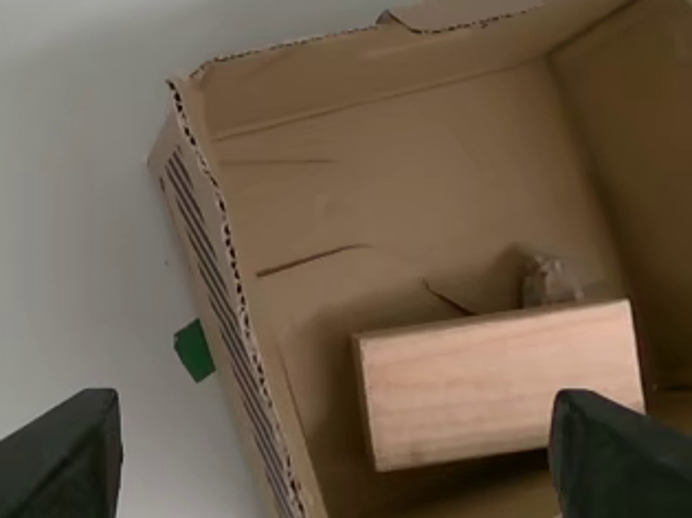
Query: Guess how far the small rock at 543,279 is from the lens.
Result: 43.3 centimeters
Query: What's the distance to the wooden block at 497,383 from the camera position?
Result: 38.8 centimeters
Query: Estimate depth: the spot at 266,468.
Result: 35.6 centimeters
